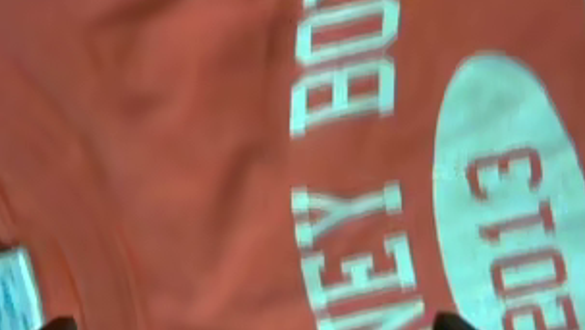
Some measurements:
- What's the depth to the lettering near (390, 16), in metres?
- Looks like 0.229 metres.
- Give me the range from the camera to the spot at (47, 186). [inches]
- 8.9 inches, roughly.
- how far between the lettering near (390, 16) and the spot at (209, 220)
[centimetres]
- The distance is about 10.1 centimetres.
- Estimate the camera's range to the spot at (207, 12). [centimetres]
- Its depth is about 22.3 centimetres.
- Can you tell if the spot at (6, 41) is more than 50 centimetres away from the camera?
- No
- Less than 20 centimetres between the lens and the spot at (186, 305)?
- No
